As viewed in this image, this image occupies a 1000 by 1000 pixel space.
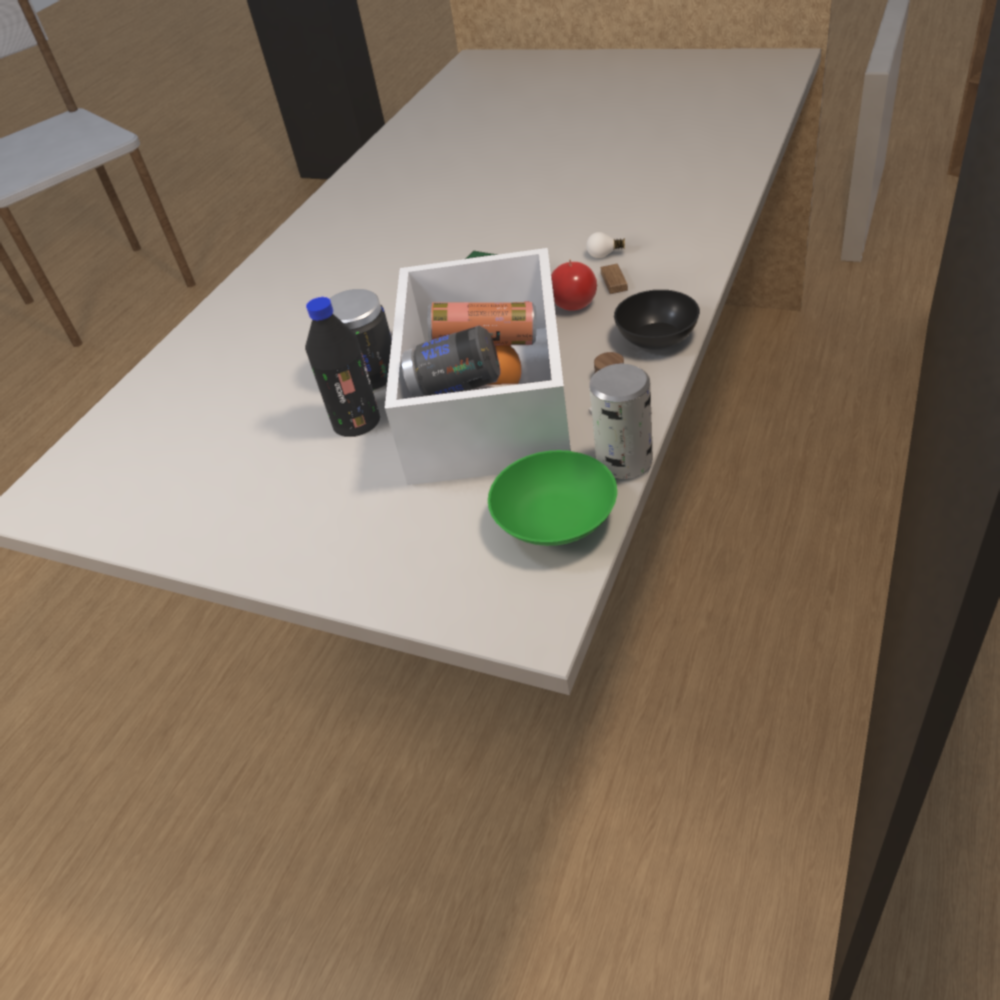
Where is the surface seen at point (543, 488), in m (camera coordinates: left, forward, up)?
(-0.050, 1.070, 0.013)

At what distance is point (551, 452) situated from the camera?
3.501 feet

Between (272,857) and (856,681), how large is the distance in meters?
1.00

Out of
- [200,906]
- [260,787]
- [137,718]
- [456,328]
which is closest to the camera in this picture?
[456,328]

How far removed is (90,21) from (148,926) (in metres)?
5.26

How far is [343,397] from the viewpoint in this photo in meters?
1.15

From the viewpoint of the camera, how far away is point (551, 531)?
1023 mm

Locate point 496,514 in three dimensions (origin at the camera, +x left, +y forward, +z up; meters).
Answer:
(0.004, 1.020, -0.016)

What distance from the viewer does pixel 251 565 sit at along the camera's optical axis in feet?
3.47

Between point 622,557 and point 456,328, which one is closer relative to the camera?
point 622,557

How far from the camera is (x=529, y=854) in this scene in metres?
1.42

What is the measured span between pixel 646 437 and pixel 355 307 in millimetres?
427

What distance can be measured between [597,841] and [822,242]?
5.892ft

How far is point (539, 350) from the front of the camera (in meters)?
1.27

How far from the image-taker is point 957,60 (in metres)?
3.21

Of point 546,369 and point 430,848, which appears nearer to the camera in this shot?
point 546,369

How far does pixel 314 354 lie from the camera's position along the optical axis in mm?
1113
